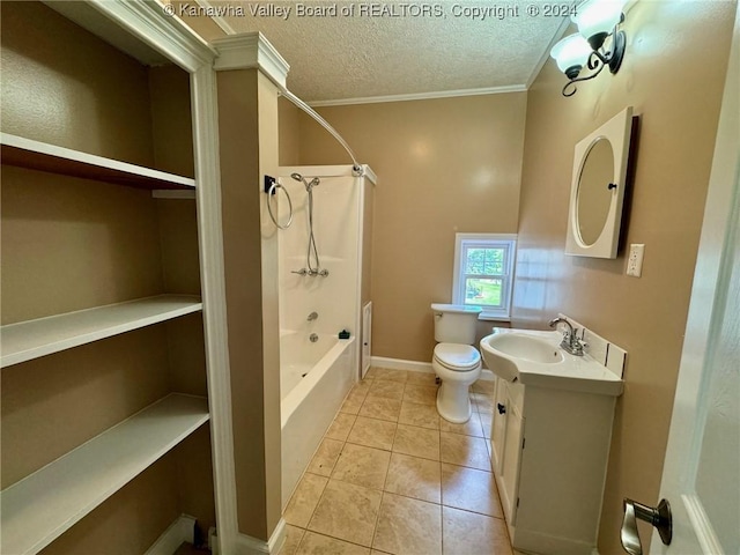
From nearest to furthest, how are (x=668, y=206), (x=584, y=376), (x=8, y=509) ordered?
1. (x=8, y=509)
2. (x=668, y=206)
3. (x=584, y=376)

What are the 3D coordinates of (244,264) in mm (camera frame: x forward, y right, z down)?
(1096, -475, -50)

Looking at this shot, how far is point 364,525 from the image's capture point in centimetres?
142

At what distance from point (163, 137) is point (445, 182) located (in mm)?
2303

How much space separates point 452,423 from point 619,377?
133 centimetres

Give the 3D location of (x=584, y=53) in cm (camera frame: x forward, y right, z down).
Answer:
(136, 101, -105)

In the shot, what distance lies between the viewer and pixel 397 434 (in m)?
2.07

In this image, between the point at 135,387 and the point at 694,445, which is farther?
the point at 135,387

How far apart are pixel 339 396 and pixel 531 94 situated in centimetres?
300

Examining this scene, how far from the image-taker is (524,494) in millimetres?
1280

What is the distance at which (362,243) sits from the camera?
2.64m

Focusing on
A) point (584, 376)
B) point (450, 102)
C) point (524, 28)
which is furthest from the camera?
point (450, 102)

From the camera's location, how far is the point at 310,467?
176 centimetres

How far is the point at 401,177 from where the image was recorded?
2.88 meters

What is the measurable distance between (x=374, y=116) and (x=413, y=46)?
2.75 feet

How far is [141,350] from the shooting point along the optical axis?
1.13 metres

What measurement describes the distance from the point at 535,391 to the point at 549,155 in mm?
1633

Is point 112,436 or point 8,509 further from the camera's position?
point 112,436

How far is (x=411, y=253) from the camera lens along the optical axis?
2936 mm

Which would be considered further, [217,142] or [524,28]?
[524,28]

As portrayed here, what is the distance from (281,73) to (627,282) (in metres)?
1.59

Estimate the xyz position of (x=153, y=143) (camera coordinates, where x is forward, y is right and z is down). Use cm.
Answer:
(111, -83, -51)

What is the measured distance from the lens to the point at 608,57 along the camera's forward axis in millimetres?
1276
